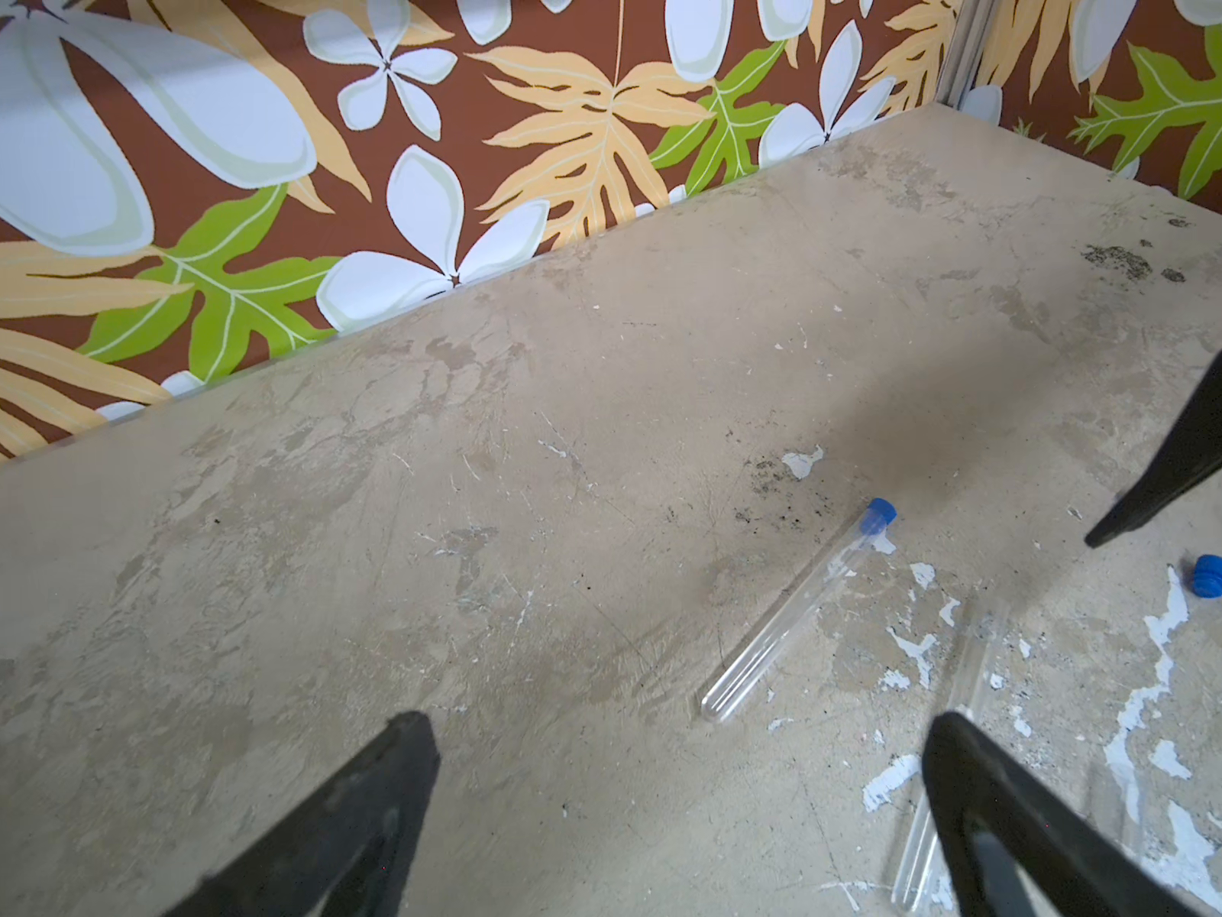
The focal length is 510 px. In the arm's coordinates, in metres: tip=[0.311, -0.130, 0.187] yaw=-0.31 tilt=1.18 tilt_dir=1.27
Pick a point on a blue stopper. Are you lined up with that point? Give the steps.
Blue stopper: pixel (1210, 571)
Spot straight below the gripper: (694, 850)
Gap right in the picture ≈ 0.290 m
Gap up in the picture ≈ 0.114 m
Picture right, in the arm's axes = (cos(yaw), sin(yaw)) = (cos(-0.31), sin(-0.31)) = (0.952, -0.305)
Picture up, in the arm's axes = (-sin(yaw), cos(yaw)) = (0.305, 0.952)
Move = gap right × picture right + gap up × picture up = 0.290 × (0.952, -0.305) + 0.114 × (0.305, 0.952) = (0.311, 0.020) m
Goal = tip + move = (0.311, -0.130) + (0.311, 0.020) = (0.622, -0.110) m
Distance to move = √(0.311² + 0.020²) = 0.312 m
Lined up (within 0.02 m)? 0.312 ≥ 0.02, so no
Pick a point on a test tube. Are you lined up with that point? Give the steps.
Test tube: pixel (848, 549)
Spot straight below the gripper: (694, 850)
Gap right in the picture ≈ 0.097 m
Gap up in the picture ≈ 0.137 m
Picture right, in the arm's axes = (cos(yaw), sin(yaw)) = (cos(-0.31), sin(-0.31)) = (0.952, -0.305)
Picture up, in the arm's axes = (-sin(yaw), cos(yaw)) = (0.305, 0.952)
Move = gap right × picture right + gap up × picture up = 0.097 × (0.952, -0.305) + 0.137 × (0.305, 0.952) = (0.134, 0.101) m
Goal = tip + move = (0.311, -0.130) + (0.134, 0.101) = (0.445, -0.029) m
Distance to move = √(0.134² + 0.101²) = 0.168 m
Lined up (within 0.02 m)? 0.168 ≥ 0.02, so no
